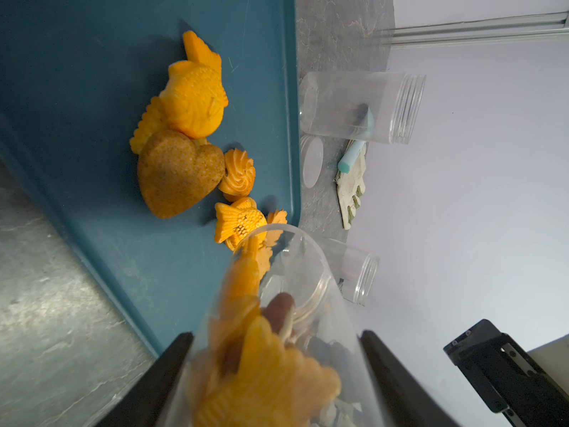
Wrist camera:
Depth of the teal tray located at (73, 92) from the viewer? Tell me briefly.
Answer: Roughly 9.6 centimetres from the viewpoint.
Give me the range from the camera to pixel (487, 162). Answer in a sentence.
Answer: I'd estimate 65.1 centimetres.
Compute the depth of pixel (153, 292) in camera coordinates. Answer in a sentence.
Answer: It's roughly 15.5 centimetres from the lens.
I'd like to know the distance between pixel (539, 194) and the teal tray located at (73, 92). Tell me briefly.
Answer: Approximately 87.4 centimetres.
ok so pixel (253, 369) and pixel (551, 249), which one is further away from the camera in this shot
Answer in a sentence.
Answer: Pixel (551, 249) is farther.
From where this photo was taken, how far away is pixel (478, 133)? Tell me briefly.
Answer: Roughly 65.2 centimetres.
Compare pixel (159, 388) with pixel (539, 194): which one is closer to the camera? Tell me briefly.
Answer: Pixel (159, 388).
